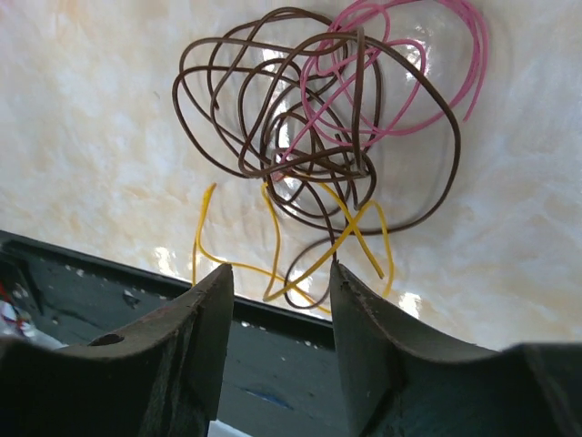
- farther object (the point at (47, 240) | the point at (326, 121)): The point at (47, 240)
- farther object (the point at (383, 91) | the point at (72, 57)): The point at (72, 57)
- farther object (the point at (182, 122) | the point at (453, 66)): The point at (182, 122)
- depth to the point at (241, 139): 179 millimeters
